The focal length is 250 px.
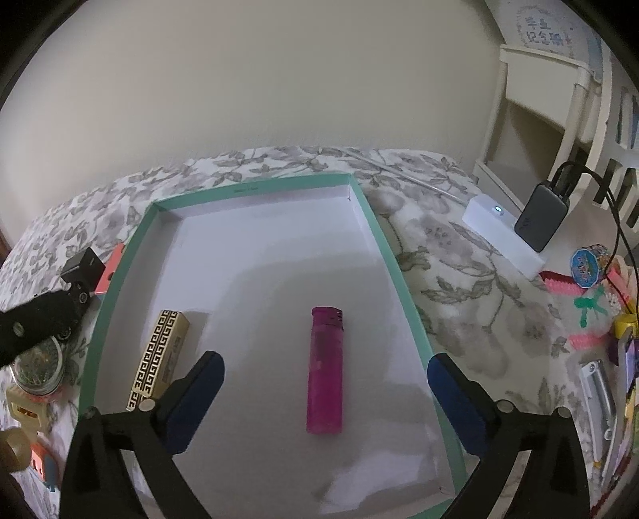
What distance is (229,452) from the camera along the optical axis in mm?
111

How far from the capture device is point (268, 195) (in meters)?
0.252

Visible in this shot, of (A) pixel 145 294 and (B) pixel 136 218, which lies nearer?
(A) pixel 145 294

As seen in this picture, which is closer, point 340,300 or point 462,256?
point 340,300

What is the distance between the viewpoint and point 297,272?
0.648 feet

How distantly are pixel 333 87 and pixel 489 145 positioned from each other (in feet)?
1.088

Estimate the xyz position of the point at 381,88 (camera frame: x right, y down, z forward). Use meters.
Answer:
(0.098, -0.328, 0.316)

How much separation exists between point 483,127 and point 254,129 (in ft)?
1.470

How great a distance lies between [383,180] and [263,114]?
0.245 m

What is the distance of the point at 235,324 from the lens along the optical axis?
0.547ft

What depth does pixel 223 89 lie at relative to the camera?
30.2 cm

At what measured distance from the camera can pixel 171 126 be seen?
0.333 metres

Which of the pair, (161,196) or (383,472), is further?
(161,196)

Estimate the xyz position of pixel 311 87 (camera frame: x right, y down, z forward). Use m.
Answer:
(-0.021, -0.323, 0.316)

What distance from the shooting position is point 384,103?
13.20 inches

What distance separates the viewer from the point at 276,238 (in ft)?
0.730

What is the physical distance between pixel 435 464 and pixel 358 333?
0.104 metres
